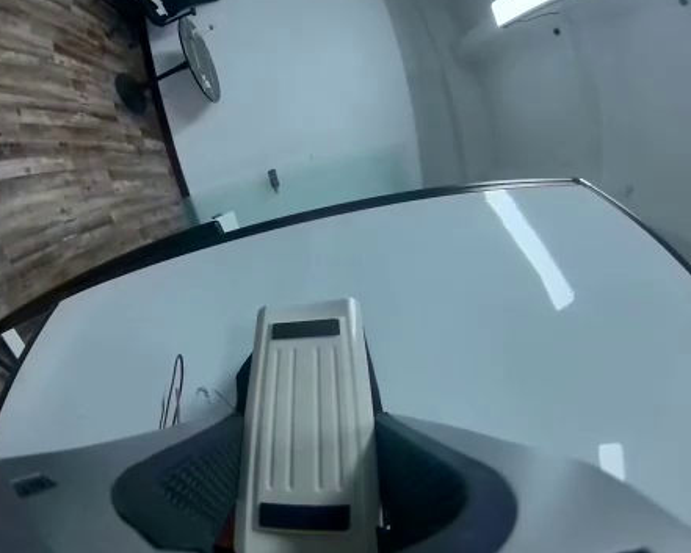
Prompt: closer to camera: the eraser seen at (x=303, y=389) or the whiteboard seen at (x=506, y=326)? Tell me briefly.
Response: The eraser sits closer.

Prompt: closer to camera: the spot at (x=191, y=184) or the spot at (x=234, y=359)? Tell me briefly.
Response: The spot at (x=234, y=359) sits closer.

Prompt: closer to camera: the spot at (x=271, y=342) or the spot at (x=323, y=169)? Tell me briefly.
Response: The spot at (x=271, y=342) sits closer.

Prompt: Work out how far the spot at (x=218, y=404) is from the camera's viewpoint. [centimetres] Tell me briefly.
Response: 11.2 cm.

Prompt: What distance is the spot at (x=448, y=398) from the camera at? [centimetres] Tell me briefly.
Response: Roughly 11.0 cm from the viewpoint.

